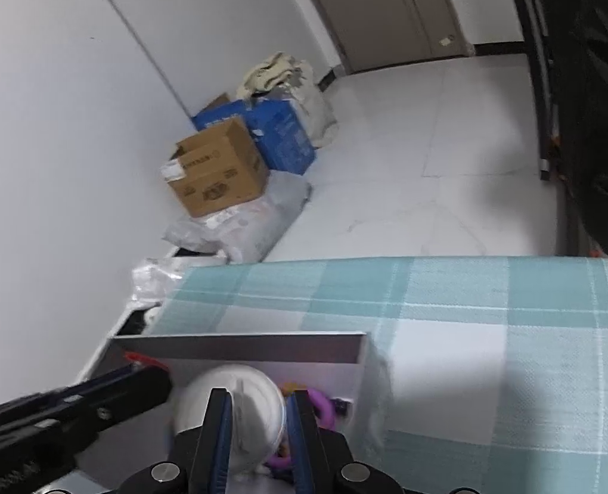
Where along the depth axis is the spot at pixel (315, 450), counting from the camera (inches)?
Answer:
Somewhere near 3.2 inches.
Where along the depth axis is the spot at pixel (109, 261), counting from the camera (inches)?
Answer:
Somewhere near 38.7 inches.
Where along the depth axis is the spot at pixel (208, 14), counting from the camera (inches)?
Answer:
Somewhere near 54.1 inches.
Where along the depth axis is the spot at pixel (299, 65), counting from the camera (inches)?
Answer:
Somewhere near 55.7 inches.
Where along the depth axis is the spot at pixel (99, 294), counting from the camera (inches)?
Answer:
Somewhere near 37.3 inches.
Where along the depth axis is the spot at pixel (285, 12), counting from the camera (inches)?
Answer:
Somewhere near 75.1 inches.
